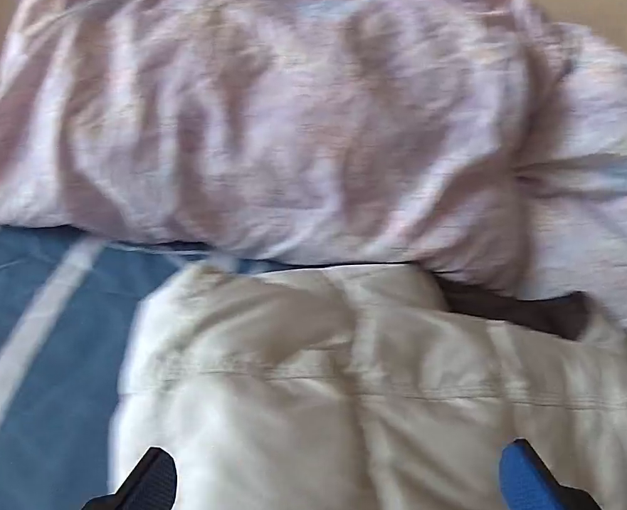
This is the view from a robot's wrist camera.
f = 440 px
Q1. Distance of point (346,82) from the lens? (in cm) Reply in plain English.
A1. Looks like 35.1 cm.

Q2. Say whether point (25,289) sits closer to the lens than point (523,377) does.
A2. nope

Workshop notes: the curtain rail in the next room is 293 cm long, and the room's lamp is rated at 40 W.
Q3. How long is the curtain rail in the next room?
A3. 293 cm

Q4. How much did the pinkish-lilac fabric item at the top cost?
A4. I can't tell its price from this photo.

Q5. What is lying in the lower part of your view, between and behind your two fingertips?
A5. It is a cream-coloured, padded item that looks like a quilted jacket.

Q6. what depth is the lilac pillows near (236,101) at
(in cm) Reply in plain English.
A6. It's 35.3 cm away.

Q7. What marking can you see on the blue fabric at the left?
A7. A pale diagonal stripe

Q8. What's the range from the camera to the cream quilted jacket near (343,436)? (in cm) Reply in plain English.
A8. Roughly 20.0 cm from the viewpoint.

